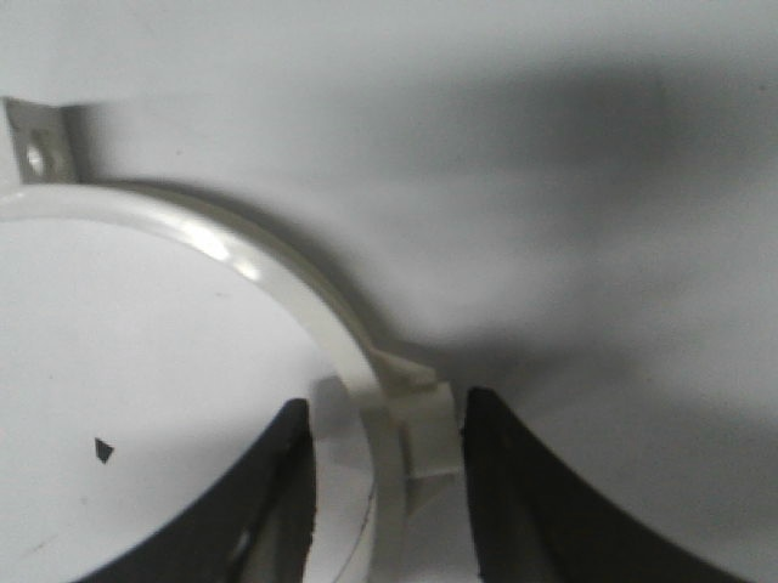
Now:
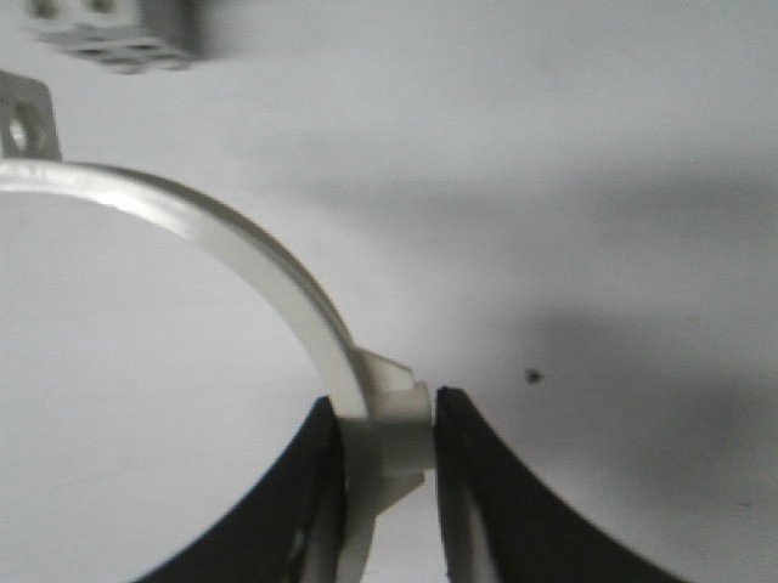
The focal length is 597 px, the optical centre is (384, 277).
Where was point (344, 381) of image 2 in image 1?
moved
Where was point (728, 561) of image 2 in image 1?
out of view
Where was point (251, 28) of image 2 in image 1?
out of view
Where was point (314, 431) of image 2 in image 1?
on the gripper
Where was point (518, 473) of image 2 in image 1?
on the gripper
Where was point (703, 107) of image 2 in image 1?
out of view
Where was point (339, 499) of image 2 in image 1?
on the gripper
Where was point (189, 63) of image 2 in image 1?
out of view
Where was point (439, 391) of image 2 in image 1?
on the gripper
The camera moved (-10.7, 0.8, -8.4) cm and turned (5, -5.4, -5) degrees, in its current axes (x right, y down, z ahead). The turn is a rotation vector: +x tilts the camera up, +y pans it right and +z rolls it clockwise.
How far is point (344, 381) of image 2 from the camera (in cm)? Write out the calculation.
Same point in image 1: it moved, so can't triangulate
Depth ≈ 10.3 cm
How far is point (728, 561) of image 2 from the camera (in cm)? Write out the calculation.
Same point in image 1: out of view, so can't triangulate
Depth ≈ 21.9 cm
